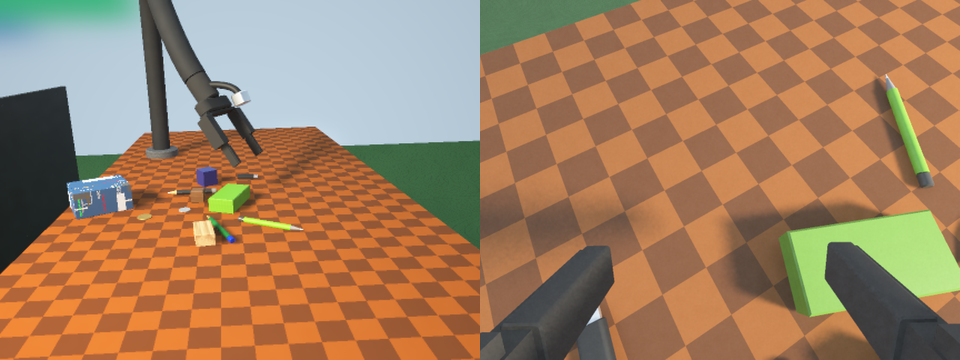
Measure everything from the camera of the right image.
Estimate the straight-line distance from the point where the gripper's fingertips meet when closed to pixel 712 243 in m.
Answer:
0.068

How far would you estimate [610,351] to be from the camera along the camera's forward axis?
13.7cm

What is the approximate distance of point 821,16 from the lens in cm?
26.4

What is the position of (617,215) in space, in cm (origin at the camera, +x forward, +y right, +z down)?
(17.5, -7.5, 2.6)

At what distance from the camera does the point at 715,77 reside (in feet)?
0.749

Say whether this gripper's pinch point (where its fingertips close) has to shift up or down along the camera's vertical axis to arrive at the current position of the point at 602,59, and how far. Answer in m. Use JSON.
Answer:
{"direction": "up", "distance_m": 0.153}

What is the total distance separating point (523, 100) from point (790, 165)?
9.50 inches

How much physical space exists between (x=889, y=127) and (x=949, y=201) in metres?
0.072

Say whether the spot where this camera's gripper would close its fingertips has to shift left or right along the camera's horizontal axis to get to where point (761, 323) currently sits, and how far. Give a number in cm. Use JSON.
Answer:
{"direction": "right", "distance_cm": 2.6}

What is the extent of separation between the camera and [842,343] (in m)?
0.144

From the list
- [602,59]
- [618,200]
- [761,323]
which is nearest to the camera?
[761,323]

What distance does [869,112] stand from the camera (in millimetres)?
212

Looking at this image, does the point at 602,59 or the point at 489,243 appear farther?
the point at 602,59

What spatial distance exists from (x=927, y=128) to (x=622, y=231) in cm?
26.0

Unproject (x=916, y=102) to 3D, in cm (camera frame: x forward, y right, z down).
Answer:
(21.7, 17.6, -7.0)

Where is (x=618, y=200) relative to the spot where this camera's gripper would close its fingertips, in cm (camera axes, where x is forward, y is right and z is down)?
(7.9, -7.5, -1.9)

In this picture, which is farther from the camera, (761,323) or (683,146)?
(683,146)

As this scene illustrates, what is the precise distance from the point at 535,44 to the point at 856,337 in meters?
0.371

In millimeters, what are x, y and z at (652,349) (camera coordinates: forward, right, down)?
(143, -40, 100)

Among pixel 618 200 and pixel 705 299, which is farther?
pixel 618 200

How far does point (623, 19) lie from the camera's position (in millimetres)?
262

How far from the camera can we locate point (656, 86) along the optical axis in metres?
0.224

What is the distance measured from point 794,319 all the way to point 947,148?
0.186 m

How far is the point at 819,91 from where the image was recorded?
0.726ft

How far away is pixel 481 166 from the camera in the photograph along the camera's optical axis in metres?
0.191

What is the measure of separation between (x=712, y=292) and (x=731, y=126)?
0.129 meters

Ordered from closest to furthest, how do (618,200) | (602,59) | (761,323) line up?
(761,323) < (618,200) < (602,59)
